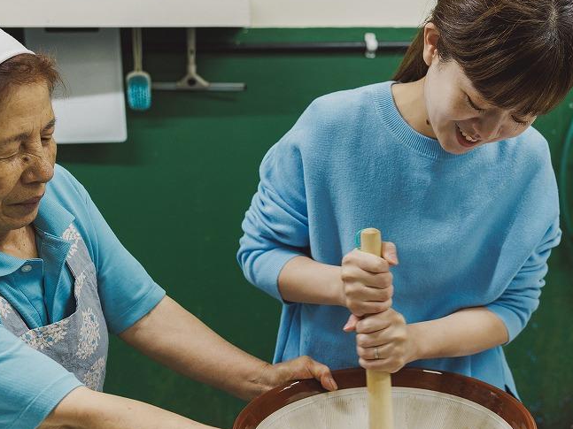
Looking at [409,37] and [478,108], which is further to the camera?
[409,37]

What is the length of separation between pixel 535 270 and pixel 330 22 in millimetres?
1353

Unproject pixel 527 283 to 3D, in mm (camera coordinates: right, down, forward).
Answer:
(438, 126, 1401)

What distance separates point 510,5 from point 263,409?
71 centimetres

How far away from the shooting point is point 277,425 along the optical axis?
1.25 meters

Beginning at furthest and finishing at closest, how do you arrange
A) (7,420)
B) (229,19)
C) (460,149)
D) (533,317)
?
(533,317) → (229,19) → (460,149) → (7,420)

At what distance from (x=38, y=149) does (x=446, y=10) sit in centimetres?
64

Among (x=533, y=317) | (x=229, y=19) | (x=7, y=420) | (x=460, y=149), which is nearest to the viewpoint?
(x=7, y=420)

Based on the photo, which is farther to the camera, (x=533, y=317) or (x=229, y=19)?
(x=533, y=317)

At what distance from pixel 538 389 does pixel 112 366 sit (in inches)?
59.9

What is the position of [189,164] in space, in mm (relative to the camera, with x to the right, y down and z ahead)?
(-301, -158, 2536)

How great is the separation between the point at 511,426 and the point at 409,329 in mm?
224

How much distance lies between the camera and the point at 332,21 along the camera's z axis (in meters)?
2.50

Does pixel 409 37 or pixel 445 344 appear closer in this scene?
pixel 445 344

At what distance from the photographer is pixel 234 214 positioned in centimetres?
259

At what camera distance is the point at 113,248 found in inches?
57.5

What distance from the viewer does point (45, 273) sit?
128 centimetres

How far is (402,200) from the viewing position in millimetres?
1340

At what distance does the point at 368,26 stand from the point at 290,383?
1537mm

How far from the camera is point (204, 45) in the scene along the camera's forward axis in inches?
96.4

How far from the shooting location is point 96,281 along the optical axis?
4.73 ft

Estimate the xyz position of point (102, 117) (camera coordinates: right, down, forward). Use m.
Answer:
(-0.54, -0.29, 2.40)

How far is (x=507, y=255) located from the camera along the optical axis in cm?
135
